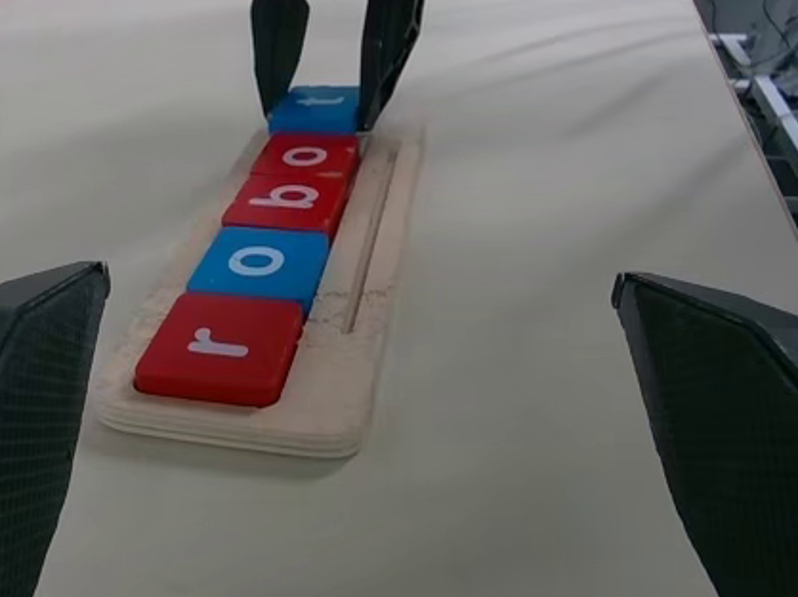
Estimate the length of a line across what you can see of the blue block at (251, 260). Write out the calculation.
True span ≈ 2.9 cm
Endpoints: (207, 253), (321, 273)
Span in pixels = sqrt((321 - 207)^2 + (273 - 253)^2) = 116 px
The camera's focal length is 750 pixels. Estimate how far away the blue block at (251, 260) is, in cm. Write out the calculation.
Distance = focal length * true span / span in pixels = 750 * 2.9 / 116 = 18.8 cm
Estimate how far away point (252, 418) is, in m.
0.147
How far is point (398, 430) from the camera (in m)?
0.150
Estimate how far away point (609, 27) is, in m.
0.361
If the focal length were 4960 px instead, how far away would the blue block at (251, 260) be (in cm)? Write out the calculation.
Distance = focal length * true span / span in pixels = 4960 * 2.9 / 116 = 124.0 cm
